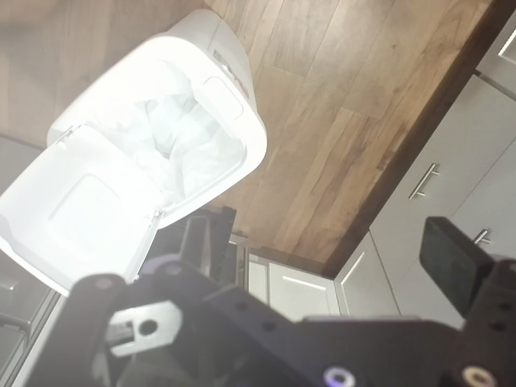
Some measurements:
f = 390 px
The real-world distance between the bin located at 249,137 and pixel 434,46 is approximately 78 centimetres.
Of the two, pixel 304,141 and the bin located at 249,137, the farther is pixel 304,141.
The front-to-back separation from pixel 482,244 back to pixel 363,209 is 59 centimetres.
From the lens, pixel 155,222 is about 86 centimetres away.
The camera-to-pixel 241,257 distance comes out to 155 centimetres.
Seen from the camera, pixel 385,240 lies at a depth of 133 centimetres.
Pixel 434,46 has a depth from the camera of 119 centimetres.
